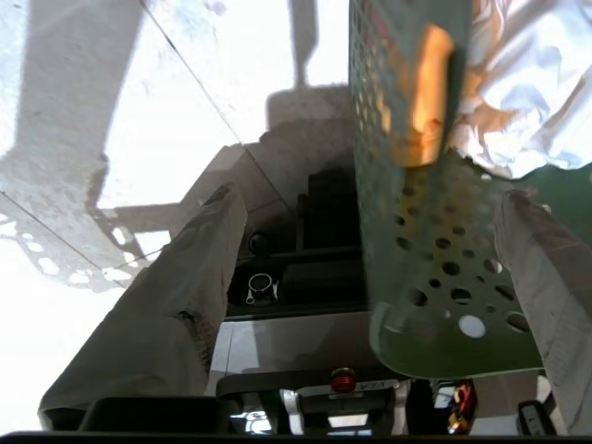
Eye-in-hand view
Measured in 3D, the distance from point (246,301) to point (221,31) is 0.30 metres.
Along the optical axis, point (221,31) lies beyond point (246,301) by 0.07 metres.
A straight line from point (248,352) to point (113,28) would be 0.38 metres long.
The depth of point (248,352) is 0.40 metres.
